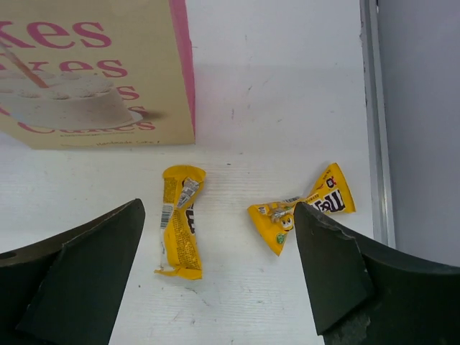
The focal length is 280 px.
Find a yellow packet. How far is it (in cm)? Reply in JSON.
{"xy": [184, 180], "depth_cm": 33.7}
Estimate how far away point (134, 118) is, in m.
0.276
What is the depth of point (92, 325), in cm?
9.6
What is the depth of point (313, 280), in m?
0.117
